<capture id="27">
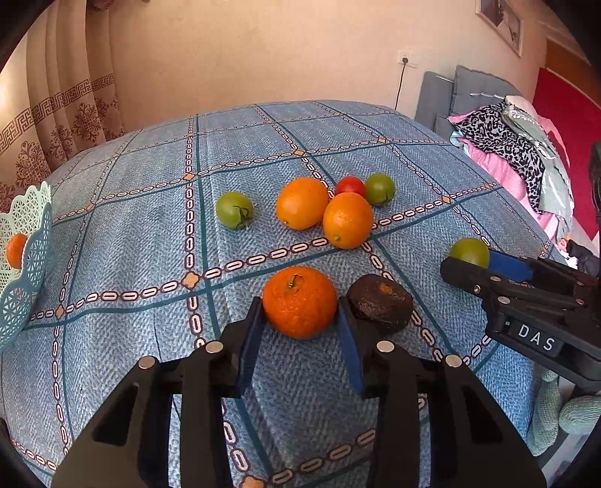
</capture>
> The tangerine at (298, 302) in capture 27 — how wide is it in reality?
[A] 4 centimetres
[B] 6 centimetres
[A] 4 centimetres
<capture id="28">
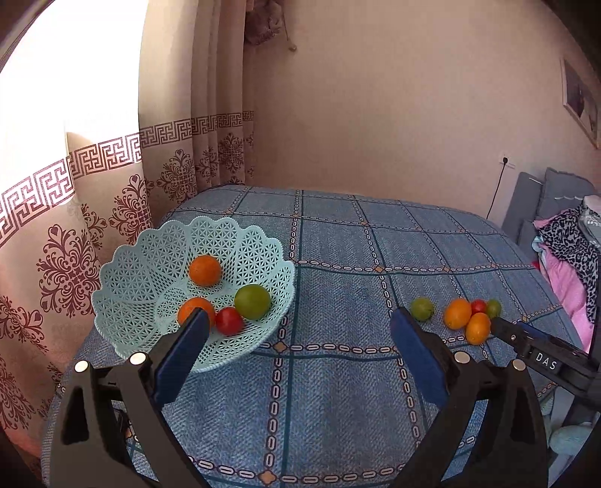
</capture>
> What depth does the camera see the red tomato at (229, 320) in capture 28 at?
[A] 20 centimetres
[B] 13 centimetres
[A] 20 centimetres
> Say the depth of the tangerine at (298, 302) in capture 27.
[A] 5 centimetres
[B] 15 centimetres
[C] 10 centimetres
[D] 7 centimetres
[C] 10 centimetres
